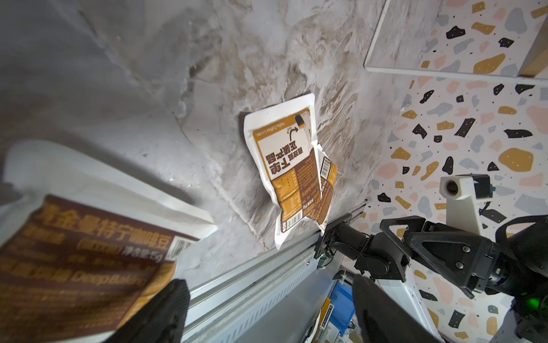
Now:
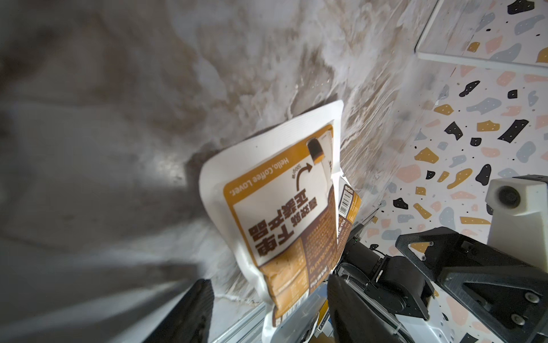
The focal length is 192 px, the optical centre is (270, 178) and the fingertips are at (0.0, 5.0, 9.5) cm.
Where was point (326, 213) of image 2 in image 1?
[309, 160]
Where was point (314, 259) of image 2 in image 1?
[303, 187]
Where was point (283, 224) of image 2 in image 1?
[283, 157]
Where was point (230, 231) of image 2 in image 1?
[256, 156]
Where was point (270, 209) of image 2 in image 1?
[276, 148]
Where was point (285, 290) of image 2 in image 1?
[287, 199]
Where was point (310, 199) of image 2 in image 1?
[298, 147]
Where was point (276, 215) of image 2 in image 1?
[280, 151]
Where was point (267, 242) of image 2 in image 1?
[275, 165]
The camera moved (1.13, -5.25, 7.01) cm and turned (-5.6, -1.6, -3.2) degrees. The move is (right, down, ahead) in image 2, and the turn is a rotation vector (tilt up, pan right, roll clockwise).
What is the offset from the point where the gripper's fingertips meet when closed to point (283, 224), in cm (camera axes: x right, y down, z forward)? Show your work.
Match in image 1: (283, 157)
Lens distortion: small
With the camera's turn undone = (283, 157) rotated by (5.6, 1.6, 3.2) degrees = (290, 139)
Shift in y = 139 - 224 = -85 px
Pixels from centre = 139 - 178 = -39 px
Depth = (focal length × move down - pixels from centre × move ahead) / shift = (192 × (-5.25) - (-39) × 7.01) / (-85) = (-1008 - (-273.39)) / (-85) = -734.61 / (-85) = 8.6 cm
Right of the camera = (x - centre x) × depth / focal length = (283 - 270) × 8.6 / 192 = 0.6 cm
Down from the camera = (y - centre y) × depth / focal length = (224 - 178) × 8.6 / 192 = 2.1 cm
From the fingertips = (right, down, depth) - fingertips = (0.6, 2.1, 8.6) - (0.0, 5.0, 9.5) = (0.6, -2.9, -0.9) cm
Is that point where the fingertips would close? no
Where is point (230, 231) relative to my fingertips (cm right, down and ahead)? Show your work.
Match in image 1: (256, 156)
Lens distortion: small
With the camera's turn undone = (256, 156) rotated by (5.6, 1.6, 3.2) degrees = (263, 136)
Shift in y = 136 - 231 = -95 px
Pixels from centre = 136 - 178 = -42 px
Depth = (focal length × move down - pixels from centre × move ahead) / shift = (192 × (-5.25) - (-42) × 7.01) / (-95) = (-1008 - (-294.42)) / (-95) = -713.58 / (-95) = 7.5 cm
Right of the camera ≈ -1.6 cm
Down from the camera ≈ 1.9 cm
From the fingertips = (right, down, depth) - fingertips = (-1.6, 1.9, 7.5) - (0.0, 5.0, 9.5) = (-1.6, -3.1, -2.0) cm
Is that point where the fingertips would close? no
